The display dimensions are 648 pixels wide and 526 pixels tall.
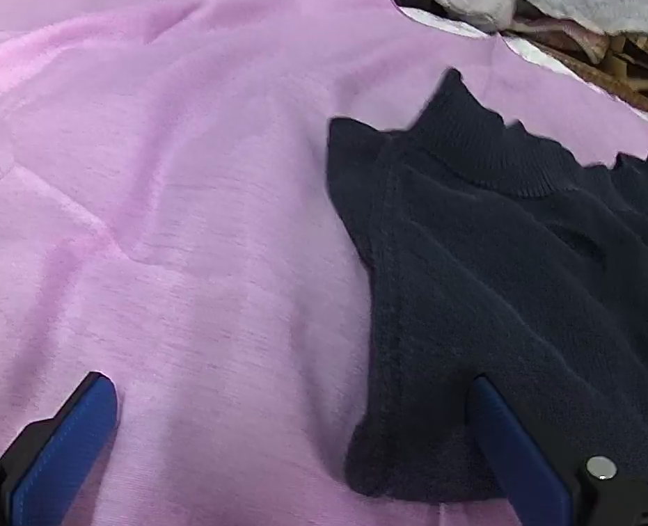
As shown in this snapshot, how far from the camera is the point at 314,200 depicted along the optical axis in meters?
0.18

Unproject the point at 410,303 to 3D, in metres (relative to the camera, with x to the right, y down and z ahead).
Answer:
(0.027, 0.013, 0.132)

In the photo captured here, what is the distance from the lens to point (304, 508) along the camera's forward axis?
96mm

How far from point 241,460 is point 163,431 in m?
0.02

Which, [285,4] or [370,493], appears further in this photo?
[285,4]

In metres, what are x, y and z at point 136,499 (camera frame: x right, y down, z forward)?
(-0.046, 0.060, 0.087)

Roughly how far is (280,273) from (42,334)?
0.270ft

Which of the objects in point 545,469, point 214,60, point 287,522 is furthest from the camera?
point 214,60

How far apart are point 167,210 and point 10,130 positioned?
0.09 m

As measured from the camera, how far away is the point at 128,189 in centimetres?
15.7

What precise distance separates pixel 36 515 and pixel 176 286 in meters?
0.09

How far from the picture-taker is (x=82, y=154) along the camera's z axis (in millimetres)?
157

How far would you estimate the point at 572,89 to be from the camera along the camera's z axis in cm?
31.7

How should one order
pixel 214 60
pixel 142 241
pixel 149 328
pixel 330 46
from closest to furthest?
1. pixel 149 328
2. pixel 142 241
3. pixel 214 60
4. pixel 330 46

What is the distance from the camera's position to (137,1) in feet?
0.90

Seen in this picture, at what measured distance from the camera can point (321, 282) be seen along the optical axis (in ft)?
0.49

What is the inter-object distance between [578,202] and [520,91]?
6.23 inches

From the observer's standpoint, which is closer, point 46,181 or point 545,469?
point 545,469

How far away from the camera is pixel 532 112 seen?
29.0 cm

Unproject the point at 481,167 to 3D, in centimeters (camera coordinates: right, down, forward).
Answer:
(8.1, -4.8, 20.4)

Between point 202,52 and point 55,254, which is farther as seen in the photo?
point 202,52

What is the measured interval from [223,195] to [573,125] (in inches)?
11.22

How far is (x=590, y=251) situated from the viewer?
0.565ft
